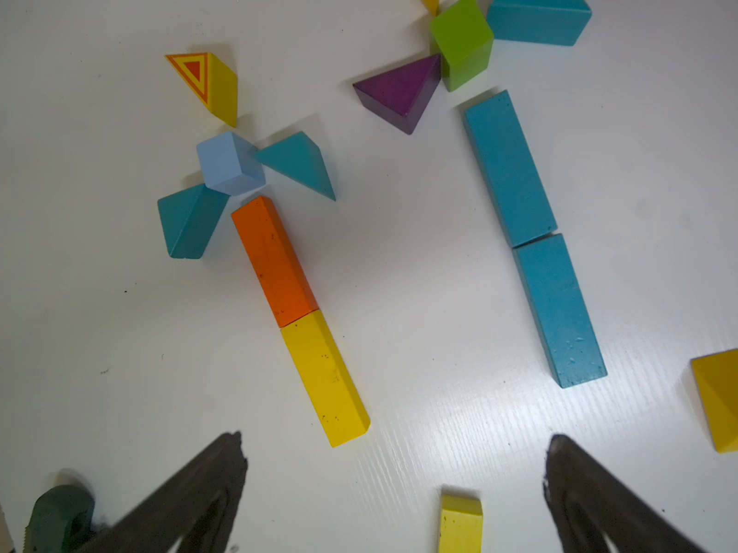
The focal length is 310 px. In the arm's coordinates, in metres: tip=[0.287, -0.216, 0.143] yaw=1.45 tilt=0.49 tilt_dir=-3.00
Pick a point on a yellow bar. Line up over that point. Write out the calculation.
Yellow bar: at (310, 342)
Going straight down, the gripper lands at: (419, 350)
Offset right in the image ≈ -0.079 m
Offset up in the image ≈ 0.006 m
Image right, in the arm's axes = (cos(yaw), sin(yaw)) = (cos(1.45), sin(1.45)) = (0.121, 0.993)
Image up, in the arm's axes = (-sin(yaw), cos(yaw)) = (-0.993, 0.121)
Move = offset right * image right + offset up * image up = -0.079 * (0.121, 0.993) + 0.006 * (-0.993, 0.121) = (-0.016, -0.078) m
Goal = tip + move = (0.287, -0.216) + (-0.016, -0.078) = (0.271, -0.294) m
Distance to move = sqrt((-0.016)^2 + (-0.078)^2) = 0.080 m
Lined up before the move (within 0.02 m)? 0.080 >= 0.02, so no
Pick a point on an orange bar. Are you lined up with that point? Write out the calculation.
Orange bar: at (258, 221)
Going straight down, the gripper lands at: (419, 350)
Offset right in the image ≈ -0.118 m
Offset up in the image ≈ 0.089 m
Image right, in the arm's axes = (cos(yaw), sin(yaw)) = (cos(1.45), sin(1.45)) = (0.121, 0.993)
Image up, in the arm's axes = (-sin(yaw), cos(yaw)) = (-0.993, 0.121)
Move = offset right * image right + offset up * image up = -0.118 * (0.121, 0.993) + 0.089 * (-0.993, 0.121) = (-0.103, -0.106) m
Goal = tip + move = (0.287, -0.216) + (-0.103, -0.106) = (0.184, -0.322) m
Distance to move = sqrt((-0.103)^2 + (-0.106)^2) = 0.148 m
Lined up (within 0.02 m)? 0.148 >= 0.02, so no
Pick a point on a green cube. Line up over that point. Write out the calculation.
Green cube: at (461, 29)
Going straight down, the gripper lands at: (419, 350)
Offset right in the image ≈ 0.027 m
Offset up in the image ≈ 0.189 m
Image right, in the arm's axes = (cos(yaw), sin(yaw)) = (cos(1.45), sin(1.45)) = (0.121, 0.993)
Image up, in the arm's axes = (-sin(yaw), cos(yaw)) = (-0.993, 0.121)
Move = offset right * image right + offset up * image up = 0.027 * (0.121, 0.993) + 0.189 * (-0.993, 0.121) = (-0.184, 0.050) m
Goal = tip + move = (0.287, -0.216) + (-0.184, 0.050) = (0.103, -0.166) m
Distance to move = sqrt((-0.184)^2 + 0.050^2) = 0.191 m
Lined up before the move (within 0.02 m)? 0.191 >= 0.02, so no
